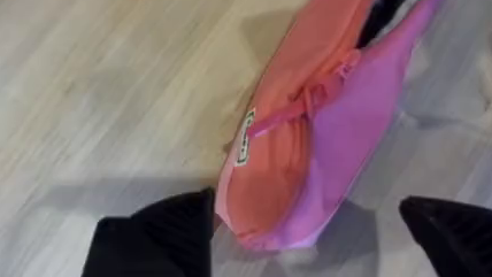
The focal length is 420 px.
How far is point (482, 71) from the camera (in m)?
0.340
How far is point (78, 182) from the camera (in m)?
0.298
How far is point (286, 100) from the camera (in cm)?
23.5
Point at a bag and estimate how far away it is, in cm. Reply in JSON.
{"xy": [322, 106], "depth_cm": 22.9}
